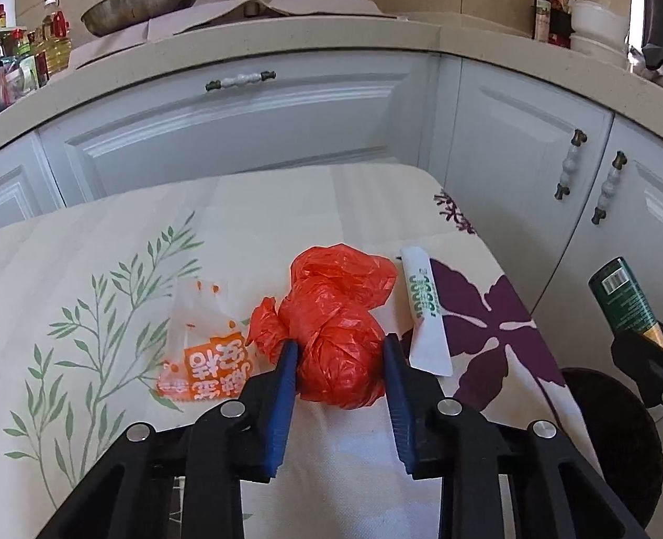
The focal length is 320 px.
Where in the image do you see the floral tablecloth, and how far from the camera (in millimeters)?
(74, 283), 212 millimeters

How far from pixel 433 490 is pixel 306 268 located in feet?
0.38

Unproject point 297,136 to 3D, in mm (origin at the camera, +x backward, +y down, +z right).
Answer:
(-575, -254, -66)

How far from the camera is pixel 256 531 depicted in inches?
3.89

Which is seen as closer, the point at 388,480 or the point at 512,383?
the point at 388,480

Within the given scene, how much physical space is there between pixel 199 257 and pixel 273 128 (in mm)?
402

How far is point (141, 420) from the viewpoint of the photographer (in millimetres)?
134

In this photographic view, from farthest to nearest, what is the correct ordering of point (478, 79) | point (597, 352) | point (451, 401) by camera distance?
point (478, 79) > point (597, 352) > point (451, 401)

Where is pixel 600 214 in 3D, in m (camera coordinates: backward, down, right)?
(-0.338, -0.080, 0.389)

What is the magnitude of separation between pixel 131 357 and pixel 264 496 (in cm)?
11.6

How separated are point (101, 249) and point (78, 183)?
36.0 cm

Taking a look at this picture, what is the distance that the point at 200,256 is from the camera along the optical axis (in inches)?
9.16

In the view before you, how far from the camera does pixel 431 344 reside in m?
0.16

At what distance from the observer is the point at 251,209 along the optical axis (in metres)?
0.28

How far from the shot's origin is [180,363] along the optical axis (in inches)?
5.67

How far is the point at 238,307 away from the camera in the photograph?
0.19m

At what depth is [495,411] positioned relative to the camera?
0.14m

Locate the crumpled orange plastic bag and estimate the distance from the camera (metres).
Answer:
(338, 323), 0.116 metres

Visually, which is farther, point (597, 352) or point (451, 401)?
point (597, 352)
